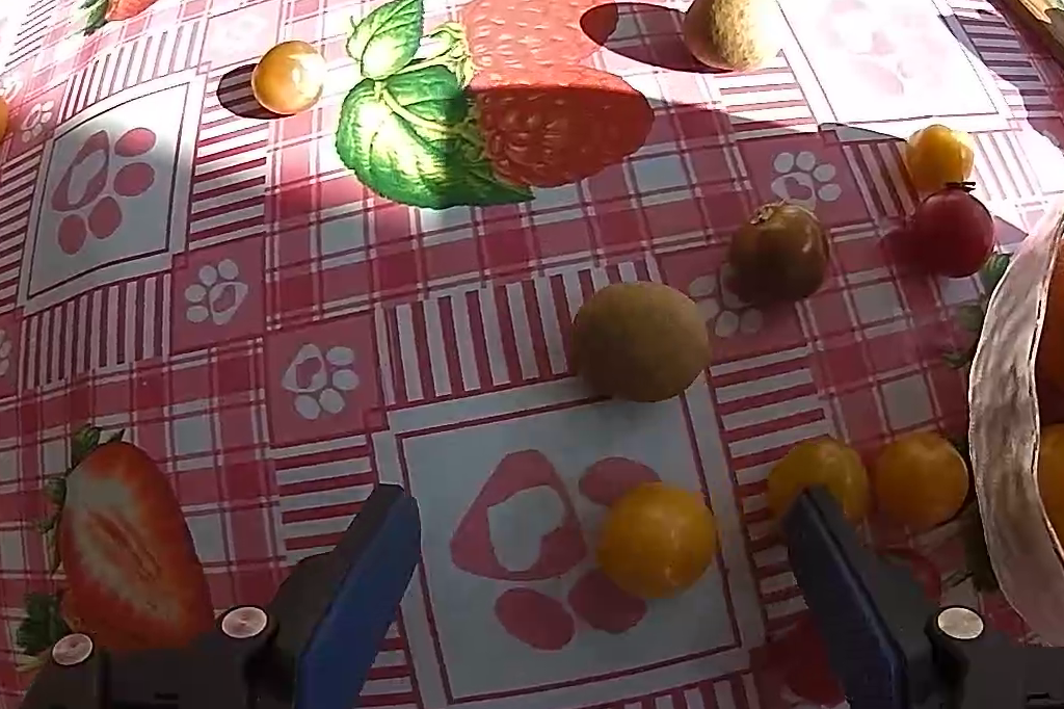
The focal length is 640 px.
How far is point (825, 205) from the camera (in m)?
0.161
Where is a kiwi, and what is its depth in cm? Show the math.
Location: (638, 335)
Endpoints: (570, 342), (708, 342)
Size in pixels = 708 - 570 = 138 px
True size ≈ 2.9 cm
Depth = focal length × true size / size in pixels = 640 × 2.9 / 138 = 13.4 cm
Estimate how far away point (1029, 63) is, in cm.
18.5
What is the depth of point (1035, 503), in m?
0.096
